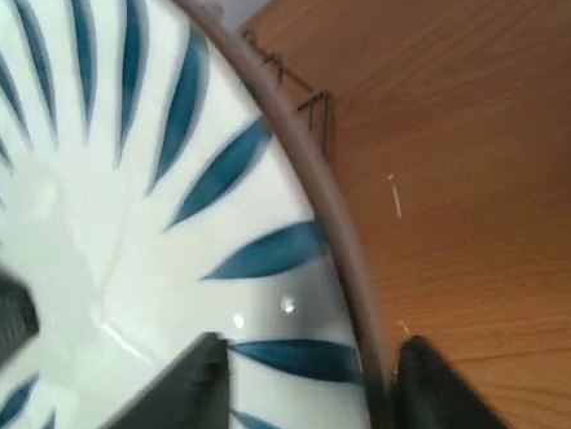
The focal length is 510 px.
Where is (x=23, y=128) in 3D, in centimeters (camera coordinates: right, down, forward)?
(-9.3, -3.0, 18.1)

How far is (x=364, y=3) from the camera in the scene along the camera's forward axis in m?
0.411

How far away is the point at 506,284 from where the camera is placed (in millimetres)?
260

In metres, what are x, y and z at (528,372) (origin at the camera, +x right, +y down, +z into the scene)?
(0.116, 0.075, 0.241)

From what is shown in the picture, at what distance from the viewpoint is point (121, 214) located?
0.156 meters

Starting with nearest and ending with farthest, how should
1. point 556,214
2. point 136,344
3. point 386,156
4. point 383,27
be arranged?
point 136,344 → point 556,214 → point 386,156 → point 383,27

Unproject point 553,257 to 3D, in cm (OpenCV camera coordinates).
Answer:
(13.1, 2.1, 24.2)

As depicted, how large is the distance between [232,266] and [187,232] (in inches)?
0.77

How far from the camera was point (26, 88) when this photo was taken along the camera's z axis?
0.175 m

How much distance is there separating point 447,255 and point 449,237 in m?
0.011

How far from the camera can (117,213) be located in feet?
0.517

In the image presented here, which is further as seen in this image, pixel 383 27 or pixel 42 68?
pixel 383 27

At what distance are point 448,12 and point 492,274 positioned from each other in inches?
7.15

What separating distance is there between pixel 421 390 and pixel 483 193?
23.1cm

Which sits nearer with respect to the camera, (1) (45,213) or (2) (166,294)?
(2) (166,294)

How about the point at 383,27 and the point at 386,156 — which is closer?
the point at 386,156

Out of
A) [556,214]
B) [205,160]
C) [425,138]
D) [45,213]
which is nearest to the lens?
[205,160]

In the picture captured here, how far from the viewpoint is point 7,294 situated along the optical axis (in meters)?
0.183

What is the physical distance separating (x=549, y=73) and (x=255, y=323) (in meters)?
0.232

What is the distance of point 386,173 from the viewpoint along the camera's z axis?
0.348 metres

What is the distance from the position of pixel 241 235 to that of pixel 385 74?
0.940ft

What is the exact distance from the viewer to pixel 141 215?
149 millimetres

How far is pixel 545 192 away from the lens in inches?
9.93
